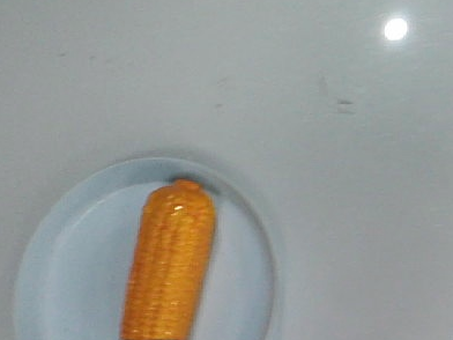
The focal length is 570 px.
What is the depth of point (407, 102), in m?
0.39
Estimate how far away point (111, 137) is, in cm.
41.6
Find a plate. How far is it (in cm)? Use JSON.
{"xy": [57, 301], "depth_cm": 40.0}
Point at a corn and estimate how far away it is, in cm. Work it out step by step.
Location: (170, 261)
Endpoints: (134, 256), (206, 271)
Span in pixels = √((206 − 134)² + (271 − 256)²) = 74 px
Physical span ≈ 4.6 cm
Distance = focal length × physical span ÷ span in pixels = 570 × 4.6 ÷ 74 = 35.4 cm
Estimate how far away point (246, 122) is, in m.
0.40
